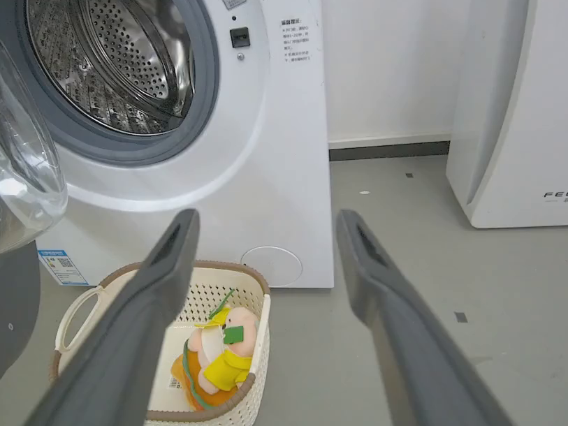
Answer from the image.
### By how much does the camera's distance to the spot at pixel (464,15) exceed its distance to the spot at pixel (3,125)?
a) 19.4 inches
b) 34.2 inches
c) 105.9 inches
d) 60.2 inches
a

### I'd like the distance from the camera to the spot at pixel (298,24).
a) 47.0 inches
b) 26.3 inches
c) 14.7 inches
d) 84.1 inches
c

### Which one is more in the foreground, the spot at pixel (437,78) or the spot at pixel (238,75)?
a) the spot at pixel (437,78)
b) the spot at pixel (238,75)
b

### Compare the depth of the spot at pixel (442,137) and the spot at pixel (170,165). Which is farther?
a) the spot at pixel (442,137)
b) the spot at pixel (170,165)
a

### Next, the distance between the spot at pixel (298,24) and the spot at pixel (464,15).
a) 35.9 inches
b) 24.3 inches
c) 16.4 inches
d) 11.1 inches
b

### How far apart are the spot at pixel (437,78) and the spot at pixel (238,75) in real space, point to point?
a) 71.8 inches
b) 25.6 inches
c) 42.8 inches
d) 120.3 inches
b

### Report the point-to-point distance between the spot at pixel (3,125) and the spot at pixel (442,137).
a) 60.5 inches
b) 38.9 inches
b

